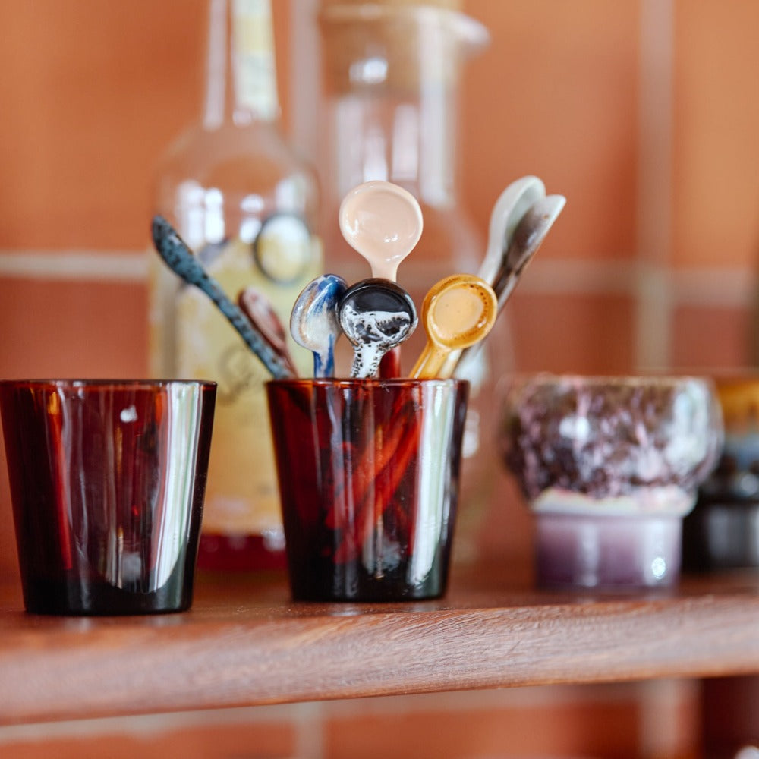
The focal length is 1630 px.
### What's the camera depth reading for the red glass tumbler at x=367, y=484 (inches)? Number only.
23.3

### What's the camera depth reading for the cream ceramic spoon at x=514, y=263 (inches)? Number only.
24.7

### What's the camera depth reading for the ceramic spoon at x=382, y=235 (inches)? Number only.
23.3

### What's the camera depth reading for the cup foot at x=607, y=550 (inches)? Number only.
26.3

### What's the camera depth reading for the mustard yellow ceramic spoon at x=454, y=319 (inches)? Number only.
23.6

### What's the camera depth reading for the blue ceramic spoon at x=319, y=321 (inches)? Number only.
23.0

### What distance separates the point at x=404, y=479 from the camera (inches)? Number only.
23.4

